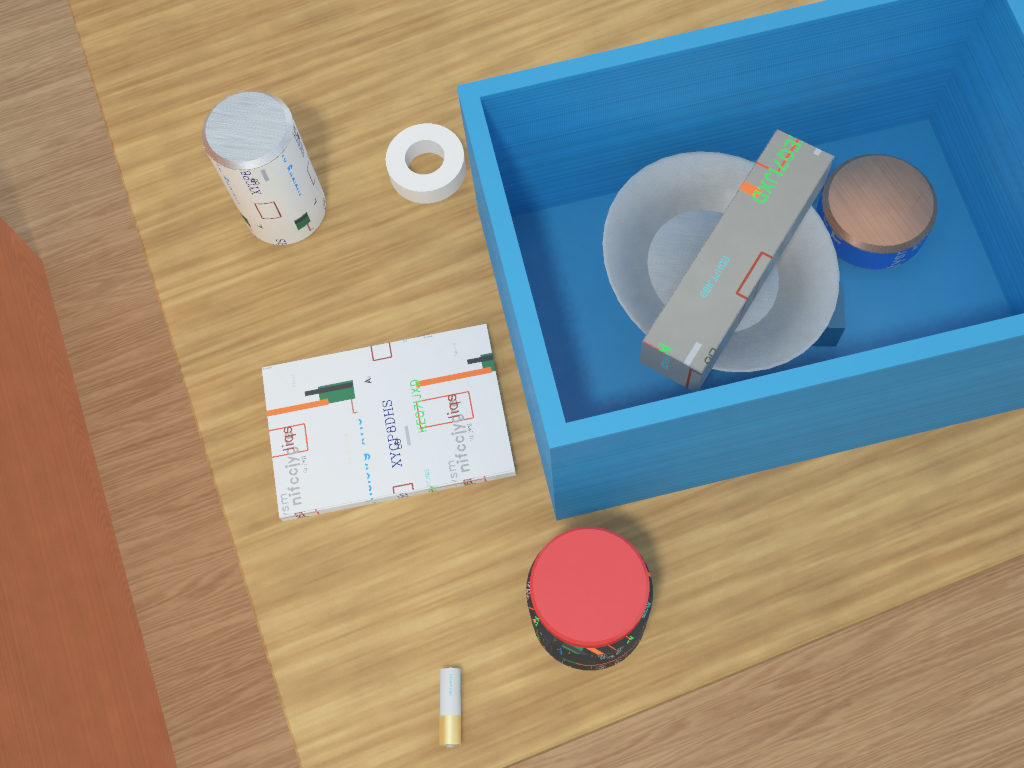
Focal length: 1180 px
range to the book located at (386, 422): 34 inches
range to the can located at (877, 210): 34 inches
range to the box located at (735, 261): 31 inches
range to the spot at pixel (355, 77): 39 inches
